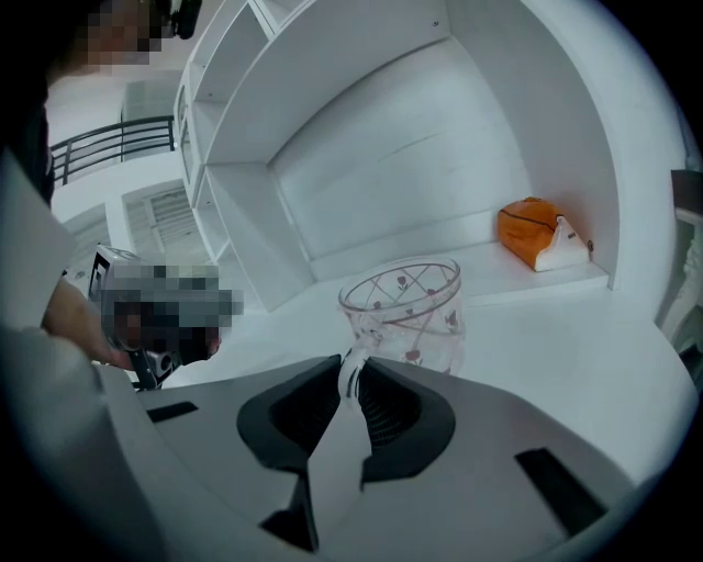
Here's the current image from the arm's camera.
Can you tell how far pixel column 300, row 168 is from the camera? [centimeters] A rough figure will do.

Around 48 centimeters.

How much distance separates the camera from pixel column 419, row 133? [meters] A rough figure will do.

0.28 meters.

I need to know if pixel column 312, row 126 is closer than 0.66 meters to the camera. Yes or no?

yes

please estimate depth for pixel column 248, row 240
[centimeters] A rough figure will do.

45 centimeters from the camera.

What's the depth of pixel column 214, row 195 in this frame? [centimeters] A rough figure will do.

It's roughly 37 centimeters from the lens.

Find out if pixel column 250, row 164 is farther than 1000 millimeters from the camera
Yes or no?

no

